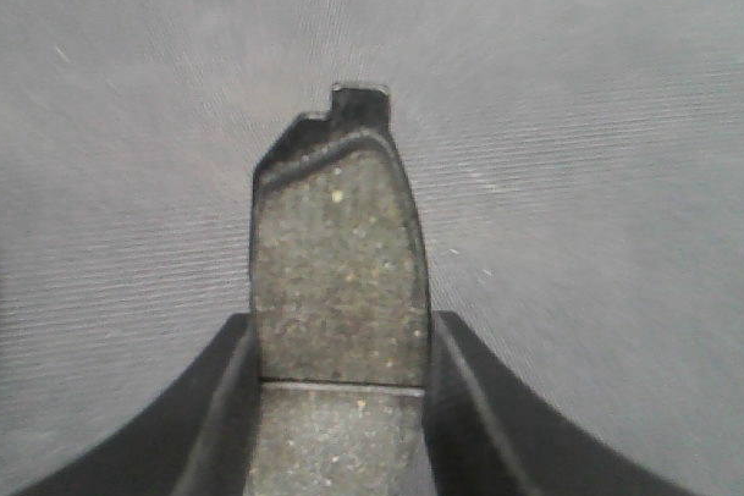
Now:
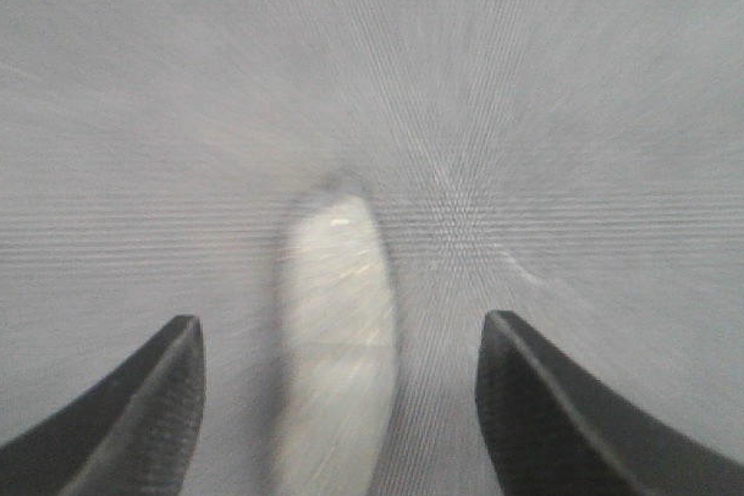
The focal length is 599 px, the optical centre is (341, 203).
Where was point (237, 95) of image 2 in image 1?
[242, 61]
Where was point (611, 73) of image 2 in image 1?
[533, 28]
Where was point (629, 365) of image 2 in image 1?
[578, 249]
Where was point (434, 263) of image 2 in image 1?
[415, 181]
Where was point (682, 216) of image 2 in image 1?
[602, 131]
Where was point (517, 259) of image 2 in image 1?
[480, 173]
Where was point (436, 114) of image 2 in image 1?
[403, 66]
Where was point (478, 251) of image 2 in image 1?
[448, 169]
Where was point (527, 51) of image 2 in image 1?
[467, 15]
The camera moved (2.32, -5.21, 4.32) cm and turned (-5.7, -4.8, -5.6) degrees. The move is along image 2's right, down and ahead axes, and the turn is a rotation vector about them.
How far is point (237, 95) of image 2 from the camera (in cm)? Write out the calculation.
Match in image 1: (242, 61)
Lens distortion: small
With the camera's turn undone = (242, 61) rotated by (5.7, 4.8, 5.6) degrees = (308, -9)
Shift in y = -9 - 95 = -104 px
Pixels from centre = -9 - 203 = -212 px
Depth = (focal length * move down - pixels from centre * move ahead) / shift = (599 * (-5.21) - (-212) * 4.32) / (-104) = (-3120.79 - (-915.84)) / (-104) = -2204.95 / (-104) = 21.2 cm
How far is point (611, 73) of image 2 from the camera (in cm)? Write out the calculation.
Match in image 1: (533, 28)
Lens distortion: small
With the camera's turn undone = (533, 28) rotated by (5.7, 4.8, 5.6) degrees = (618, -22)
Shift in y = -22 - 73 = -95 px
Pixels from centre = -22 - 203 = -225 px
Depth = (focal length * move down - pixels from centre * move ahead) / shift = (599 * (-5.21) - (-225) * 4.32) / (-95) = (-3120.79 - (-972)) / (-95) = -2148.79 / (-95) = 22.6 cm
